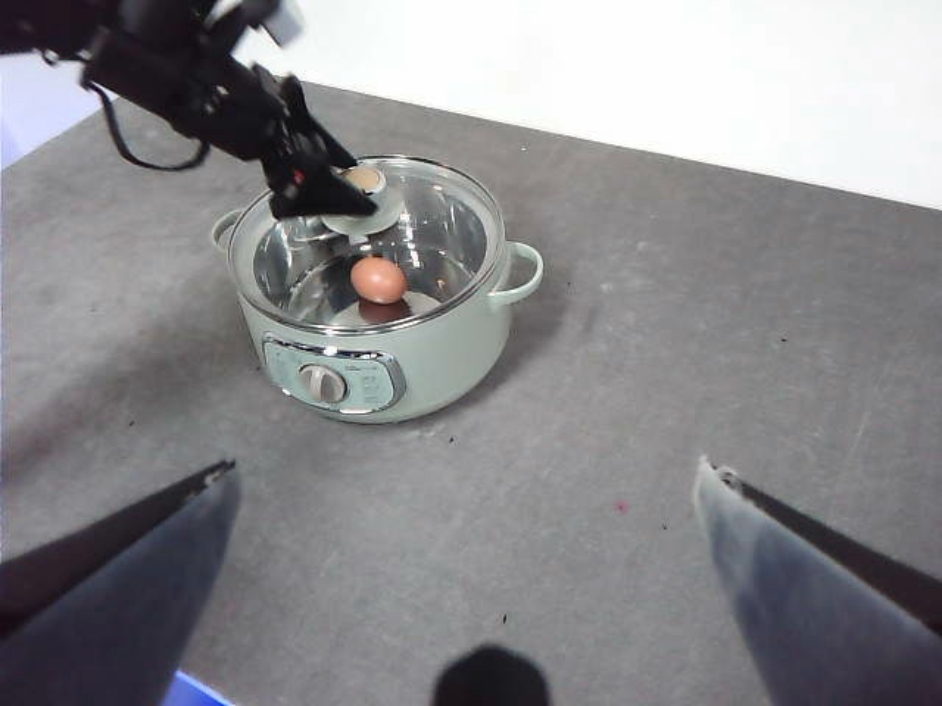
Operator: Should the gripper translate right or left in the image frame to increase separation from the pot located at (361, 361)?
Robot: Right
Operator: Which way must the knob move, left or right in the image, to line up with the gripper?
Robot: Right
